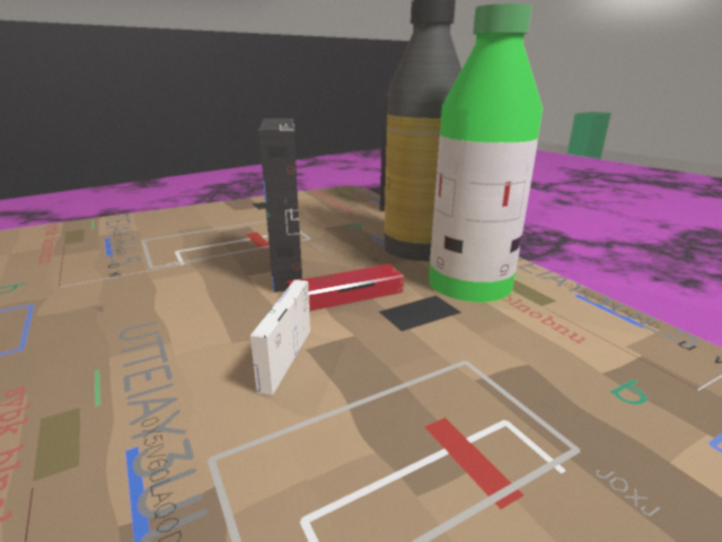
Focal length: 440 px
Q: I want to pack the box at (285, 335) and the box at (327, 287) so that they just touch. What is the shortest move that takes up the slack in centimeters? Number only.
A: 2
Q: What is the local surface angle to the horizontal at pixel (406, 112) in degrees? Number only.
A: 90
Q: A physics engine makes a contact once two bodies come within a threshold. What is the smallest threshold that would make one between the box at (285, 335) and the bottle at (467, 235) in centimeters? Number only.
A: 10
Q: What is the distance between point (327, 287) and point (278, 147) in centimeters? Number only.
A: 9
